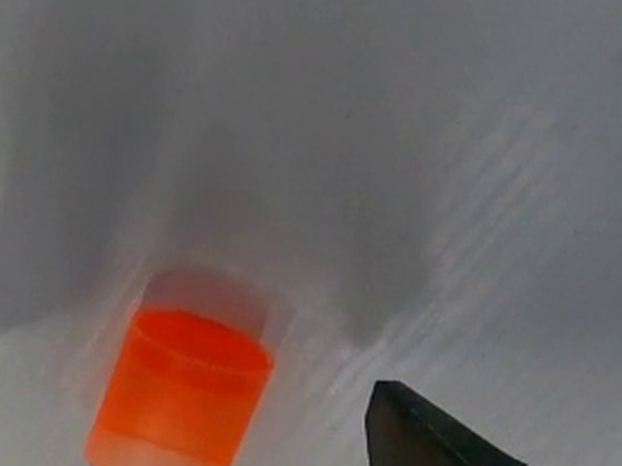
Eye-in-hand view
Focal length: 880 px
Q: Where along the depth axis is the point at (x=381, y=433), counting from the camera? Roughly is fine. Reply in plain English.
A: The point at (x=381, y=433) lies at roughly 0.15 metres from the camera.
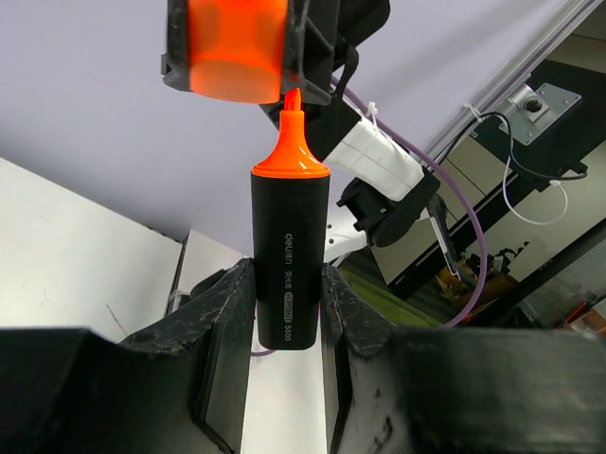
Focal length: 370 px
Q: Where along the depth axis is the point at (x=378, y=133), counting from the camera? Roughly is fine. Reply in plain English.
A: The point at (x=378, y=133) lies at roughly 0.38 metres from the camera.
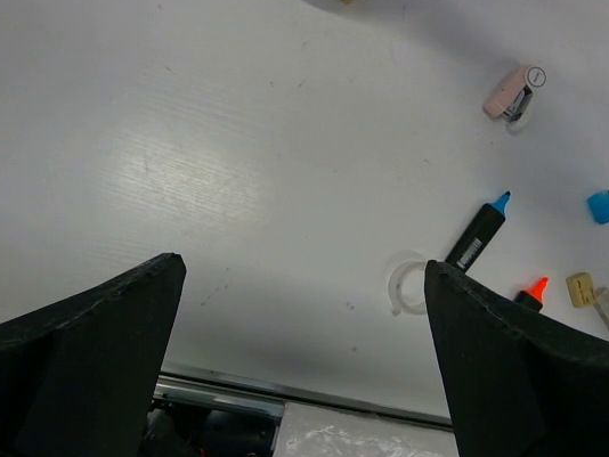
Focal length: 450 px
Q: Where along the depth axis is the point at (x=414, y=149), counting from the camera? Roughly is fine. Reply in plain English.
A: The point at (x=414, y=149) lies at roughly 0.44 metres from the camera.
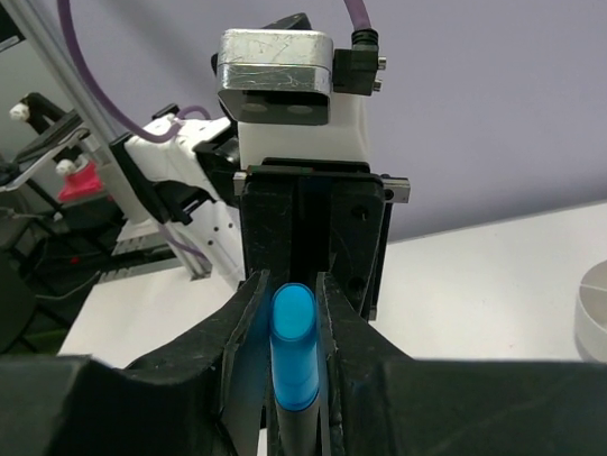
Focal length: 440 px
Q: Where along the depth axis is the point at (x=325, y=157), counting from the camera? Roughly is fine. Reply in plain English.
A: The point at (x=325, y=157) lies at roughly 0.20 metres from the camera.
